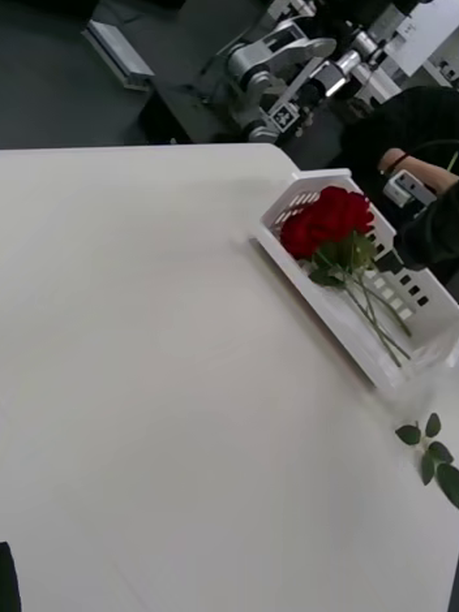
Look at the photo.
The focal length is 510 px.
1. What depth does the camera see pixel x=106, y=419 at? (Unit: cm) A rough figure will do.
46 cm.
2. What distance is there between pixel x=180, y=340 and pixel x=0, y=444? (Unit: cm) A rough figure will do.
23 cm.
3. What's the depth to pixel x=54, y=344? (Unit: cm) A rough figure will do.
47 cm.
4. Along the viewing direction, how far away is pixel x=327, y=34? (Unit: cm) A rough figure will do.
209 cm.
